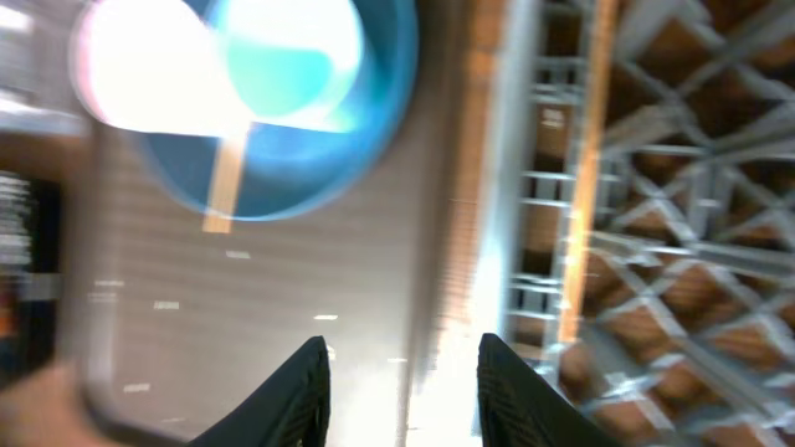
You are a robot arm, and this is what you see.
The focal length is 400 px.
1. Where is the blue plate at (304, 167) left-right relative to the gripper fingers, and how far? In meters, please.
Just about 0.065 meters left.
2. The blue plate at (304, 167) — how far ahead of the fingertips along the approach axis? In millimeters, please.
206 millimeters.
